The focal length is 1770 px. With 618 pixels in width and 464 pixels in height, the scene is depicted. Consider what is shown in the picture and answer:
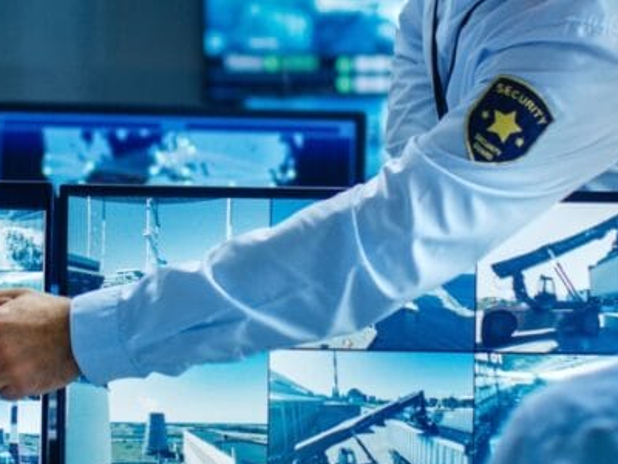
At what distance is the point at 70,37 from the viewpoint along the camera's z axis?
5.28 m

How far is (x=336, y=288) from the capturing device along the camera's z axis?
163cm

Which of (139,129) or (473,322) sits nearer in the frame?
(473,322)

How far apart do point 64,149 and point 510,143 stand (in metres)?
1.27

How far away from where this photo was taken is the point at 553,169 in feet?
5.65

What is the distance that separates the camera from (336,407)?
1682 mm

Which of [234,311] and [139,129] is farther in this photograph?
[139,129]

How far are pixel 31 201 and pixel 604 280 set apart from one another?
0.55 meters

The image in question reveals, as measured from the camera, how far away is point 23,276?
1.69 meters

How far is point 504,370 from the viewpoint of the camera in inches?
66.1

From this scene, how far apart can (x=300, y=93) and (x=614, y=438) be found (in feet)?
14.3

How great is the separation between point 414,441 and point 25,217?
1.39 feet

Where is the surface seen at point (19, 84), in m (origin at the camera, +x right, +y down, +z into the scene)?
(-0.87, -0.44, 5.23)

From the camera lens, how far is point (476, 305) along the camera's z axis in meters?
1.68

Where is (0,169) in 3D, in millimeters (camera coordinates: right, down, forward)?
(-499, -101, 2835)

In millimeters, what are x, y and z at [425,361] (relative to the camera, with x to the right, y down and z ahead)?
(109, 120, 1676)

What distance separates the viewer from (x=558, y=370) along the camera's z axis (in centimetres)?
168

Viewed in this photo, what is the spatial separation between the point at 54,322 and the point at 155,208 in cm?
15

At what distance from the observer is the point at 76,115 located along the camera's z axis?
9.24 ft

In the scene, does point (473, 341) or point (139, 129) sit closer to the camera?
point (473, 341)

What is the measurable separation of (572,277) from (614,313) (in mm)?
52
